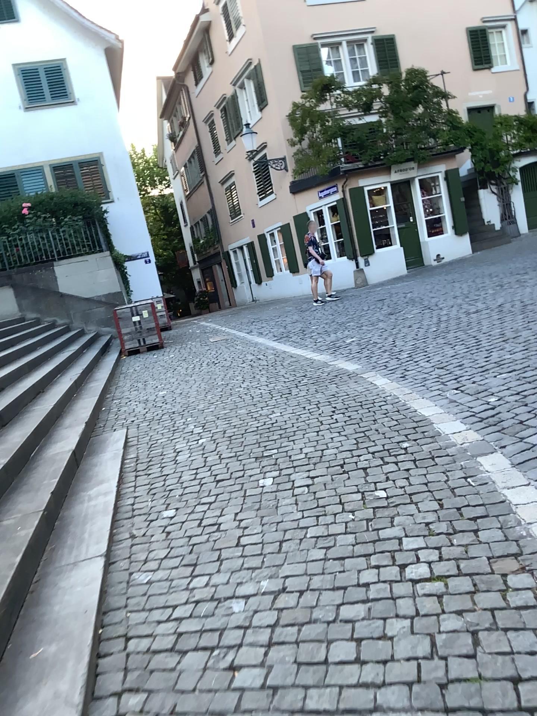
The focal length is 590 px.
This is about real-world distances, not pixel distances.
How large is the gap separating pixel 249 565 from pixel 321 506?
59 cm

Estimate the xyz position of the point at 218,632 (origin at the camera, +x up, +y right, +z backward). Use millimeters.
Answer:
(-1014, -176, -2137)

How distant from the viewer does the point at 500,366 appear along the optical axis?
190 inches

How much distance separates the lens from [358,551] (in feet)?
8.20

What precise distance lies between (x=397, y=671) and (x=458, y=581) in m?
0.50

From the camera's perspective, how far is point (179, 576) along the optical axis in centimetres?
258

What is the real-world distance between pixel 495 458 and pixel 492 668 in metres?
1.61

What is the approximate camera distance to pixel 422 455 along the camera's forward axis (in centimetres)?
342

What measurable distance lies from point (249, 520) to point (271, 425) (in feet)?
5.39

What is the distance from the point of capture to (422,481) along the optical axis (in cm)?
308

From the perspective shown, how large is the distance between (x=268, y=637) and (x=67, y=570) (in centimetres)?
117

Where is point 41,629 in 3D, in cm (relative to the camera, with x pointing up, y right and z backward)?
(-107, -86, -228)

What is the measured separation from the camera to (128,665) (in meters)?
2.05

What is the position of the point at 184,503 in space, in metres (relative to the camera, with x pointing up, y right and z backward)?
(-0.88, -0.47, -3.40)

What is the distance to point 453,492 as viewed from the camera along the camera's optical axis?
288 cm

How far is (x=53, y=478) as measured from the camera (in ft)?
12.7

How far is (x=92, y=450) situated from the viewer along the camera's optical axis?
469cm
